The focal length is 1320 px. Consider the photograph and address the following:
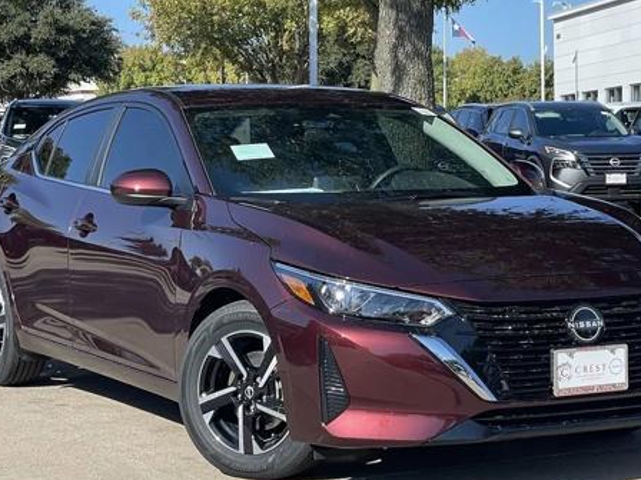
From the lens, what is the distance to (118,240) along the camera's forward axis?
629 cm

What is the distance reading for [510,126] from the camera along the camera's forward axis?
19.7m

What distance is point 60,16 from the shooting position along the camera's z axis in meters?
57.4

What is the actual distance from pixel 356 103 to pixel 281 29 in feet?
146

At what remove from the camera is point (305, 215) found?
5494mm

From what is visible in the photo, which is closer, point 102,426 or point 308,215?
point 308,215

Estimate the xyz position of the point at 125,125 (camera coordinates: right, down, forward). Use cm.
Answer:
(-101, -59, 680)

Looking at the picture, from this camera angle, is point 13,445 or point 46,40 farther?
point 46,40

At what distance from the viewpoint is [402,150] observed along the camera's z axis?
256 inches

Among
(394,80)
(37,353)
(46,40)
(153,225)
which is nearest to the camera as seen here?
(153,225)

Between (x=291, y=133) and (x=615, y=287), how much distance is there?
1.85m

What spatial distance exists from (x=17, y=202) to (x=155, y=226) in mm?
1711

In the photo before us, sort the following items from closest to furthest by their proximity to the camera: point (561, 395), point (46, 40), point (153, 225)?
1. point (561, 395)
2. point (153, 225)
3. point (46, 40)

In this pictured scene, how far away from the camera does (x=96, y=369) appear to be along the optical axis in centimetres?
660

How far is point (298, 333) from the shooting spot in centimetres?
504

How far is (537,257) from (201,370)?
4.91ft

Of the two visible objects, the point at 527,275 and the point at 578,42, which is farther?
the point at 578,42

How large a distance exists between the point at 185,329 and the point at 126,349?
1.96 ft

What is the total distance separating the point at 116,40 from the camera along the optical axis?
5976cm

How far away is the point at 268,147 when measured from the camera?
243 inches

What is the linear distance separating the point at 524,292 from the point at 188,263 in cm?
154

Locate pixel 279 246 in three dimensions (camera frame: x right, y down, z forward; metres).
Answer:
(-0.16, 0.03, 5.28)

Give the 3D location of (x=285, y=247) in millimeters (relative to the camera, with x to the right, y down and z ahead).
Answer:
(-140, 31, 5255)
